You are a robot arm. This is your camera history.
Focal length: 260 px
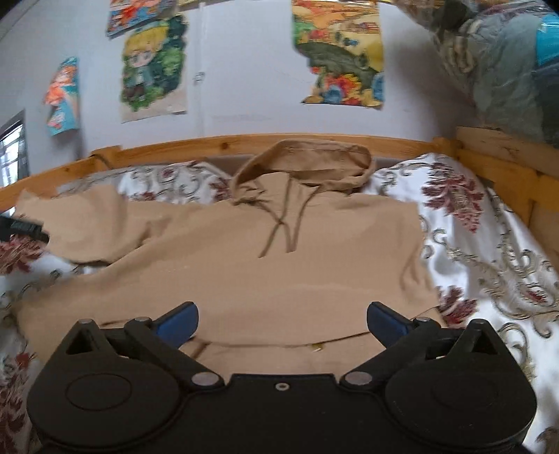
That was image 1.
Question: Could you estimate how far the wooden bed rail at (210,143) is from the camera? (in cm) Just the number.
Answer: 67.4

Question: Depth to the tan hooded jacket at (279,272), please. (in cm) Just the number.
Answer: 40.6

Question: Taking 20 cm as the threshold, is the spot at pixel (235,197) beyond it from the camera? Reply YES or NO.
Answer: YES

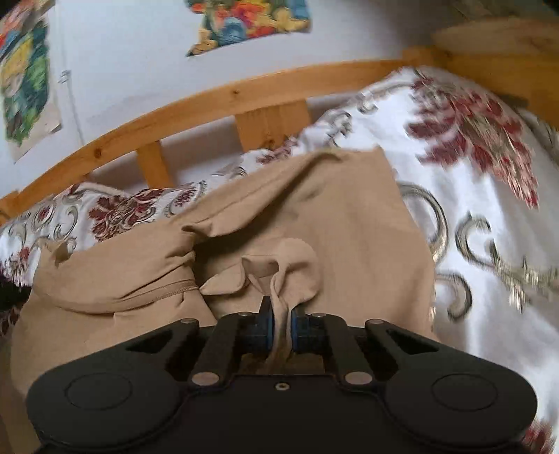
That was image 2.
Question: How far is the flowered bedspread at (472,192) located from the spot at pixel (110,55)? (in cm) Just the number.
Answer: 64.4

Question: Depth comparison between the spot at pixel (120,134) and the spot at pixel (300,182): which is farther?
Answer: spot at pixel (120,134)

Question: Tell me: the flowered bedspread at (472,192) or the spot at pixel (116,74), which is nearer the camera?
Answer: flowered bedspread at (472,192)

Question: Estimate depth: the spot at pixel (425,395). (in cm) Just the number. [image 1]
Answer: 4.5

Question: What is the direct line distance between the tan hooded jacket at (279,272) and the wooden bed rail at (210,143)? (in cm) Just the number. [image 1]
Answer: 46.3

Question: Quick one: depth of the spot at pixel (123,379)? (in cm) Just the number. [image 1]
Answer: 4.8

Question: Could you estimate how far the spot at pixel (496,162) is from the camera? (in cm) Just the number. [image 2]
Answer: 15.7

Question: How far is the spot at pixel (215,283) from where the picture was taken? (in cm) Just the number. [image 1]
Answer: 37.9

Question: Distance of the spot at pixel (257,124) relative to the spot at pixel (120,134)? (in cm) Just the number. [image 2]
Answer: 25.6

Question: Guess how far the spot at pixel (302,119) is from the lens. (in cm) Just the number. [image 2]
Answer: 39.1

